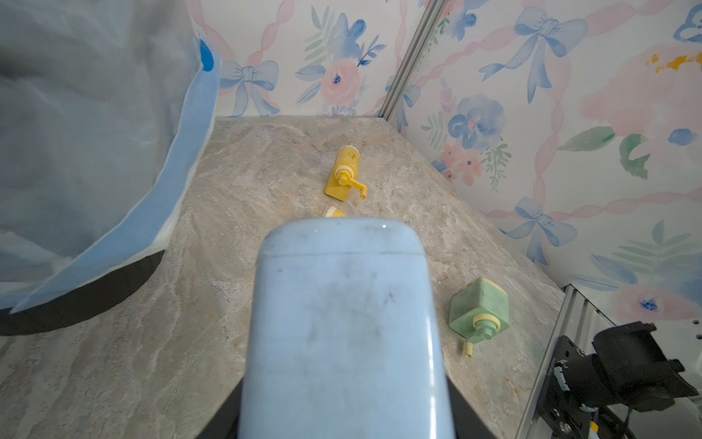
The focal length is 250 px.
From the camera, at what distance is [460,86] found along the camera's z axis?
707mm

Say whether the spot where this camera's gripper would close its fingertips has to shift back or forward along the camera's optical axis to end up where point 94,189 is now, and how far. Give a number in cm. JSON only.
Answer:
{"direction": "forward", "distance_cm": 4.5}

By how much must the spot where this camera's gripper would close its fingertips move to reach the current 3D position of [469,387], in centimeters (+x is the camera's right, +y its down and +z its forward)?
(18.0, 17.4, 26.2)

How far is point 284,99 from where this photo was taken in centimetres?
62.6

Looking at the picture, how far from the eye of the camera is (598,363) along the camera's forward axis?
1.226 feet

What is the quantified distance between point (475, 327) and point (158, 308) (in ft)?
1.374

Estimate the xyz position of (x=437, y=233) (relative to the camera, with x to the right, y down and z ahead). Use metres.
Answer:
(0.208, 0.022, 0.560)

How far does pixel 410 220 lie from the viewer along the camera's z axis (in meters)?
0.553

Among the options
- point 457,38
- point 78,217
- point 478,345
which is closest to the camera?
point 78,217

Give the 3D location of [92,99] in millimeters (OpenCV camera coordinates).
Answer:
(-121, -56, 118)

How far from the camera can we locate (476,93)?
0.683 meters

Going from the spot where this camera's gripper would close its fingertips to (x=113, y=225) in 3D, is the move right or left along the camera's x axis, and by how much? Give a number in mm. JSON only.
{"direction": "left", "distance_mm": 144}

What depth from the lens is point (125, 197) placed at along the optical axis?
5.83 inches

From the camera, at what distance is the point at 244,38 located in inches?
19.12

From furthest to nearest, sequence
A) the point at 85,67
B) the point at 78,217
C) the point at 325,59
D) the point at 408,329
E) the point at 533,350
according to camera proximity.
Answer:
the point at 325,59 > the point at 533,350 > the point at 78,217 > the point at 85,67 > the point at 408,329

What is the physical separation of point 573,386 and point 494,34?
0.728m

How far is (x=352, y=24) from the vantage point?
0.603m

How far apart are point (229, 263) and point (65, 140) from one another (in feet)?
0.769

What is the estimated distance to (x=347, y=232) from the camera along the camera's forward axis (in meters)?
0.076

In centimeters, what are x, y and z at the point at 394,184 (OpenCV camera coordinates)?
(12.3, -9.1, 62.0)

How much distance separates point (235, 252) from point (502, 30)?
0.773 m

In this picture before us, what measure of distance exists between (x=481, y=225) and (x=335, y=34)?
0.582m

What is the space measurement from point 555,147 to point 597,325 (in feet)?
1.311

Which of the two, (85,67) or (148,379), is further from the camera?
(148,379)

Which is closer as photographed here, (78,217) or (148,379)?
(78,217)

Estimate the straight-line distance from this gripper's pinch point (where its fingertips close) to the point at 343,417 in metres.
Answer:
0.040

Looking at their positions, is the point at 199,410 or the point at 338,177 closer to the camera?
the point at 199,410
